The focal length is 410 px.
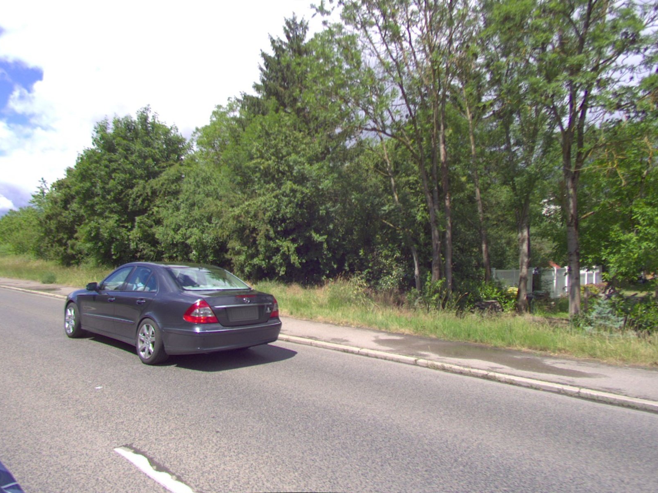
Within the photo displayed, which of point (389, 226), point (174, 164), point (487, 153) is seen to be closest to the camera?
point (389, 226)

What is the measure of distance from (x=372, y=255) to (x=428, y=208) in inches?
119

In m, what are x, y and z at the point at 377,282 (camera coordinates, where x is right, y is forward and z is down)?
(1.86, 16.16, 1.35)

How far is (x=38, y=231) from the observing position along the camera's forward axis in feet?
112

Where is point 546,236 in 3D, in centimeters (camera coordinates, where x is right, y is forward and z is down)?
(1123, 2203, -49)

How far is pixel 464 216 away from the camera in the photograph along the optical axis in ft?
62.9

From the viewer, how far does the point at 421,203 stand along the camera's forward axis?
15957mm

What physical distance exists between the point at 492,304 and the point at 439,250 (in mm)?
4024

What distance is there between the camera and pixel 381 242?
16549 mm

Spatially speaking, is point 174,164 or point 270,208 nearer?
point 270,208

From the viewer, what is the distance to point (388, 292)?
1570cm

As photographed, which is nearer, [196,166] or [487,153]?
[487,153]

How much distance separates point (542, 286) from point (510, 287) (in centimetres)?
547

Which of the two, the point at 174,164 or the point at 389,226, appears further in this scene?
the point at 174,164

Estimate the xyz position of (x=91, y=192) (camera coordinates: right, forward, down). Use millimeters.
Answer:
(-14326, 23798, -3158)

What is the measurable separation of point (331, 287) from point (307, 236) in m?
3.18

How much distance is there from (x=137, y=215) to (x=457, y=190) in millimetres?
18087

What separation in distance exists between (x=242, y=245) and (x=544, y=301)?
14.1 meters

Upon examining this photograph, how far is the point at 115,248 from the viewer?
22962 mm

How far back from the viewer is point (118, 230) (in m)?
22.9

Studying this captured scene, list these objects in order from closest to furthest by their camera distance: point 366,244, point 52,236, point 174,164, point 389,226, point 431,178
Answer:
point 431,178
point 389,226
point 366,244
point 174,164
point 52,236

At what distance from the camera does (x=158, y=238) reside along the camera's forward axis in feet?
69.4

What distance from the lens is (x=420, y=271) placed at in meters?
15.6
